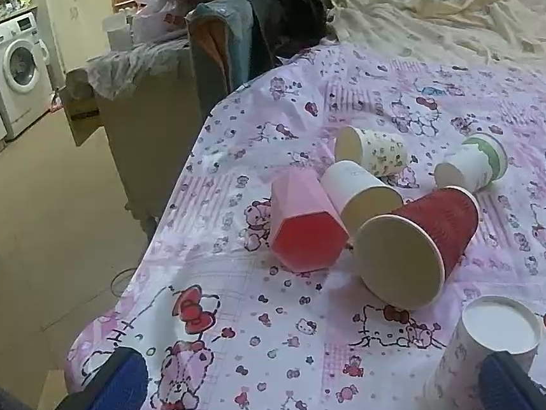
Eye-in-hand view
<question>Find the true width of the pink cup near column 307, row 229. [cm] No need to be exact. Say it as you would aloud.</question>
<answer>six centimetres</answer>
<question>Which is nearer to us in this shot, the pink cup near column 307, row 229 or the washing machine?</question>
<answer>the pink cup</answer>
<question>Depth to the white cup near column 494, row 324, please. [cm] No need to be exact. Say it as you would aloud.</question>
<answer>twenty-one centimetres</answer>
